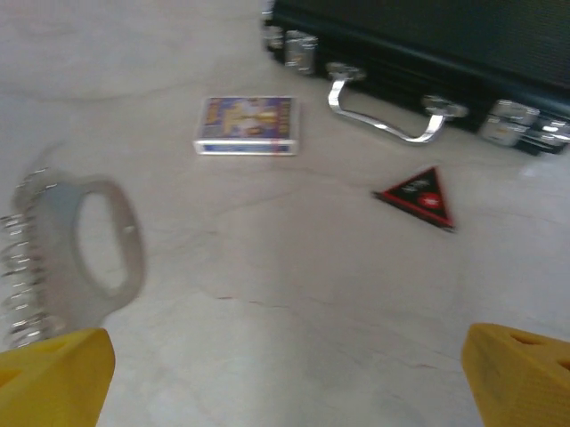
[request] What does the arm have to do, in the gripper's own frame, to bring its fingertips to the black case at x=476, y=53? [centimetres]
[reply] right by 15.4 centimetres, up by 6.6 centimetres and forward by 24.0 centimetres
